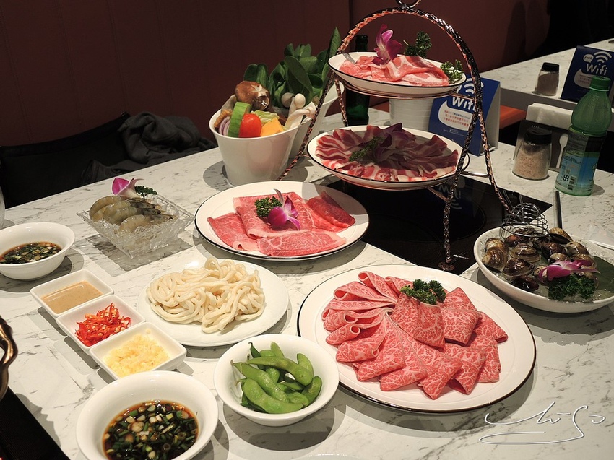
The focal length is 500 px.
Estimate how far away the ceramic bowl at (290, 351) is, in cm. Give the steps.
Edges: (213, 380), (339, 380)
True size ≈ 12.8 cm
Size in the image = 339 − 213 = 126 px
Depth = focal length × true size ÷ size in the image = 500 × 12.8 ÷ 126 = 50.8 cm
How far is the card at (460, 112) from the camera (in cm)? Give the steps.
Edges: (469, 78), (469, 153)
True size ≈ 19.0 cm
Size in the image = 153 − 78 = 75 px
Depth = focal length × true size ÷ size in the image = 500 × 19.0 ÷ 75 = 126.7 cm
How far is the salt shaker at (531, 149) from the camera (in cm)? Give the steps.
Edges: (540, 126), (529, 180)
True size ≈ 12.1 cm
Size in the image = √((540 − 529)² + (180 − 126)²) = 55 px
Depth = focal length × true size ÷ size in the image = 500 × 12.1 ÷ 55 = 110.0 cm
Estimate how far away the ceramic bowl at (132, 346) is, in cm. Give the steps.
Edges: (94, 359), (182, 345)
True size ≈ 9.9 cm
Size in the image = √((182 − 94)² + (359 − 345)²) = 89 px
Depth = focal length × true size ÷ size in the image = 500 × 9.9 ÷ 89 = 55.6 cm
